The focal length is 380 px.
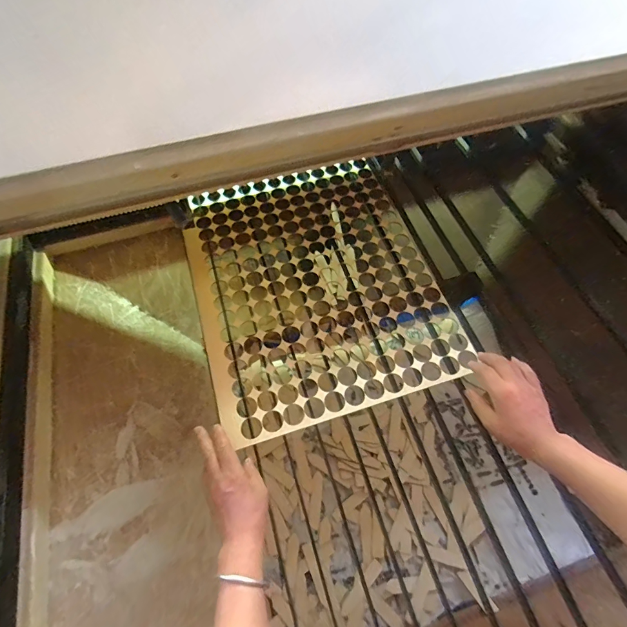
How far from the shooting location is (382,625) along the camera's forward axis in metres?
0.732

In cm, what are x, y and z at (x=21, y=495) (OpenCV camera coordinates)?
(-46.9, 29.2, 60.4)

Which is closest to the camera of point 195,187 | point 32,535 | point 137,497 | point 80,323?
point 195,187

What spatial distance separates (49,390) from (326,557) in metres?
0.648

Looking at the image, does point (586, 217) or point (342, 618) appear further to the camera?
point (586, 217)

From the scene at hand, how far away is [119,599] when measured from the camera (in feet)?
1.974

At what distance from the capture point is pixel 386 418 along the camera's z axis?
91.8cm

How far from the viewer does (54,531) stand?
61.9cm

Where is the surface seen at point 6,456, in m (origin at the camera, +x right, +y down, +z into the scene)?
(-0.504, 0.234, 0.616)

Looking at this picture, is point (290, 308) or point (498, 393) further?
point (290, 308)

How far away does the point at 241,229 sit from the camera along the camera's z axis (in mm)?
821

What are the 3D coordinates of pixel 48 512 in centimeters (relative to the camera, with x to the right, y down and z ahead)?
(-43.7, 32.8, 62.0)

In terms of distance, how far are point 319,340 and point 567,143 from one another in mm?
893

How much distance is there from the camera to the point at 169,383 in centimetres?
85.6

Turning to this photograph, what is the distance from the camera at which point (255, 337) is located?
698mm

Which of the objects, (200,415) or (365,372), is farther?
(200,415)

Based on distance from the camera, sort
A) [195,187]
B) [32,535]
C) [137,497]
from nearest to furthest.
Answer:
[195,187]
[32,535]
[137,497]

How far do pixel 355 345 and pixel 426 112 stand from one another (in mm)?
381

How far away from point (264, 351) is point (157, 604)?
450 millimetres

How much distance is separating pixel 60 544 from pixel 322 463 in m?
0.508

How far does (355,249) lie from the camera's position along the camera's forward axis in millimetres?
789

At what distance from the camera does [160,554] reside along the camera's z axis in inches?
26.07

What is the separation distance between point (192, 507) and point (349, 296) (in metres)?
0.510
